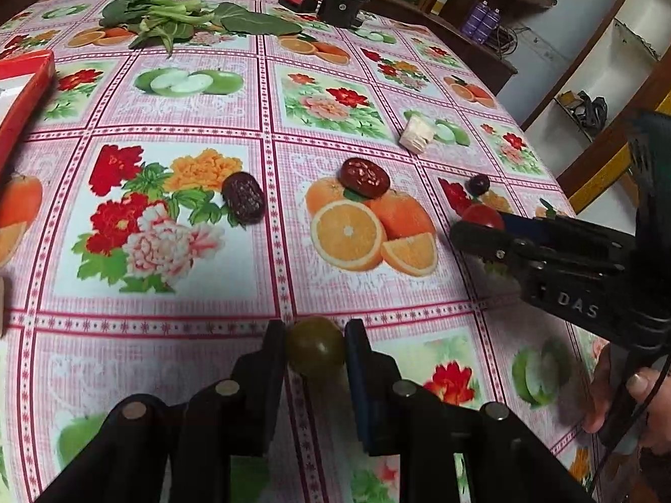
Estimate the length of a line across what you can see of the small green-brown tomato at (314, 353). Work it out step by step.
Real span ≈ 2.4 cm
Edge pixels: (313, 316), (316, 378)
Span in the image = sqrt((316 - 313)^2 + (378 - 316)^2) = 62 px
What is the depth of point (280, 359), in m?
0.098
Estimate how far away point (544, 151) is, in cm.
105.4
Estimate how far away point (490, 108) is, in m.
0.362
